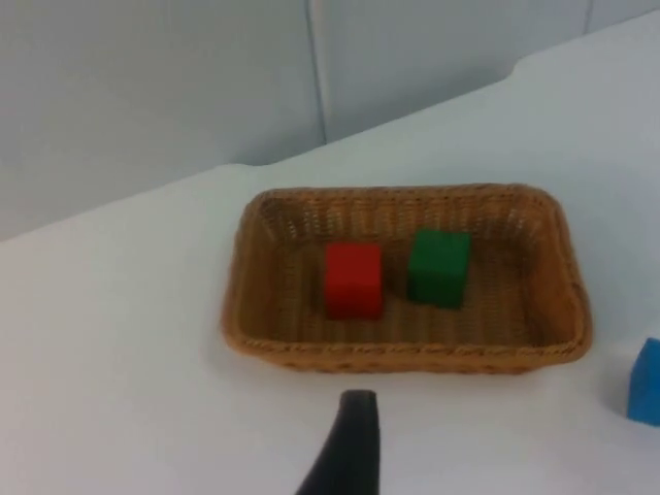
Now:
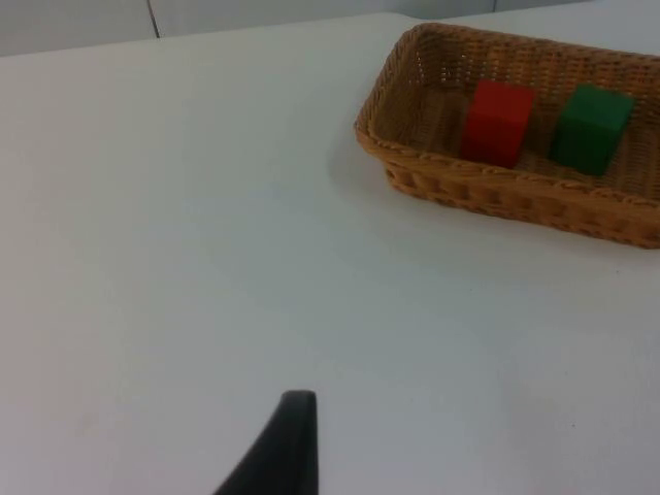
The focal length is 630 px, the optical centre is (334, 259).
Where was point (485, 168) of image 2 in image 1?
[354, 348]
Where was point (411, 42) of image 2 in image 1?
[254, 216]
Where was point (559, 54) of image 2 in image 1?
[393, 198]
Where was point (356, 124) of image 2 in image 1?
[222, 324]
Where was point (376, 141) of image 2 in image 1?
[245, 342]
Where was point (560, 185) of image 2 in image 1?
[425, 350]
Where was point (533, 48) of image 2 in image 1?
[368, 198]
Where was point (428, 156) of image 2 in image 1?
[298, 346]
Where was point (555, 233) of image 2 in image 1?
[433, 378]
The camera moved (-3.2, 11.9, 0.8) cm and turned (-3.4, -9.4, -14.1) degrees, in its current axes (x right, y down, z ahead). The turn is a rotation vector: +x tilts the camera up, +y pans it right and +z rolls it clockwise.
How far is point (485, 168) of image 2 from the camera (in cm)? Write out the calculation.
Same point in image 1: (354, 348)
Lens distortion: small
Without the rotation = (354, 348) rotated by (3.4, 9.4, 14.1) degrees = (439, 327)
Disparity in y = 327 - 168 = 159 px
Pixels from centre = 327 - 259 = 68 px
Depth = (focal length * move down - pixels from centre * move ahead) / disparity = (630 * 11.9 - 68 * 0.8) / 159 = (7497 - 54.4) / 159 = 7442.6 / 159 = 46.8 cm
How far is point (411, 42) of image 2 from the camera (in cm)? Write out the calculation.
Same point in image 1: (254, 216)
Lens distortion: small
Without the rotation = (254, 216) rotated by (3.4, 9.4, 14.1) degrees = (374, 173)
Disparity in y = 173 - 42 = 131 px
Pixels from centre = 173 - 259 = -86 px
Depth = (focal length * move down - pixels from centre * move ahead) / disparity = (630 * 11.9 - (-86) * 0.8) / 131 = (7497 - (-68.8)) / 131 = 7565.8 / 131 = 57.8 cm
